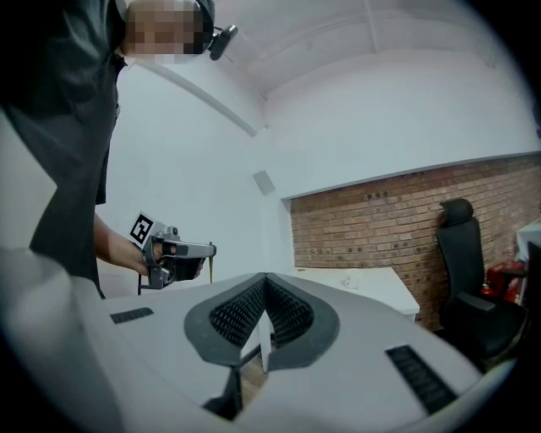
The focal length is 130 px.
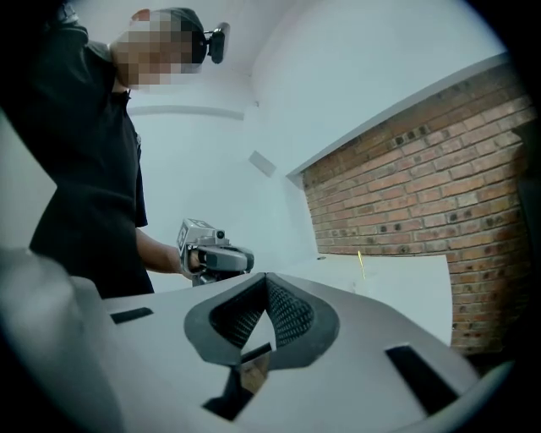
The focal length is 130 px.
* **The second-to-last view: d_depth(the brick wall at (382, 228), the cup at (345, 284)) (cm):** 20.4
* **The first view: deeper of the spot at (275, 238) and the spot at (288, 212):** spot at (288, 212)
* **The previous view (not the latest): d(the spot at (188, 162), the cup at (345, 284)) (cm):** 118.8
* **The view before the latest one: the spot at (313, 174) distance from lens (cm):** 103.2
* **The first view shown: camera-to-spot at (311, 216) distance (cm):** 115.9
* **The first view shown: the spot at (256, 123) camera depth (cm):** 126.9
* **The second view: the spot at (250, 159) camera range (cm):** 103.0
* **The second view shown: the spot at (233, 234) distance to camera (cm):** 89.0
